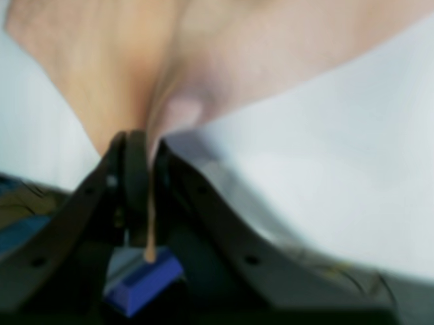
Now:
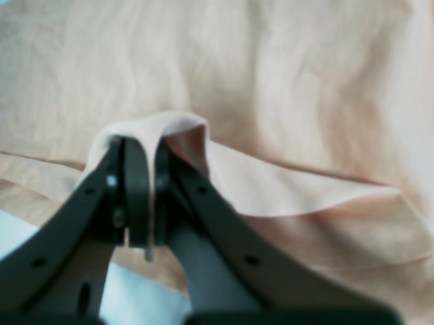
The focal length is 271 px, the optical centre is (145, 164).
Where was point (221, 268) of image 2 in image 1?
on the gripper
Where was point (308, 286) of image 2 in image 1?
on the gripper
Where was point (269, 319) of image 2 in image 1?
on the gripper
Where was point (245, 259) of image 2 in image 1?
on the gripper
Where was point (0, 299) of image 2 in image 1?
on the gripper
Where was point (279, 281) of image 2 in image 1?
on the gripper
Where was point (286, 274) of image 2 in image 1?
on the gripper
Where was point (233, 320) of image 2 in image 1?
on the gripper
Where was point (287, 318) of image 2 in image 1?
on the gripper
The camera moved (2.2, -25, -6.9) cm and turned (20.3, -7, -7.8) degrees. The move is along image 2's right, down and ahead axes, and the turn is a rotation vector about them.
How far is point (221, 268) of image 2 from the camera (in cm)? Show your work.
In image 1: it moves with the camera, so can't triangulate
Depth by eye ≈ 6.2 cm
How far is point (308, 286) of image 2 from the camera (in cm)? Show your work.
In image 1: it moves with the camera, so can't triangulate
Depth by eye ≈ 5.2 cm
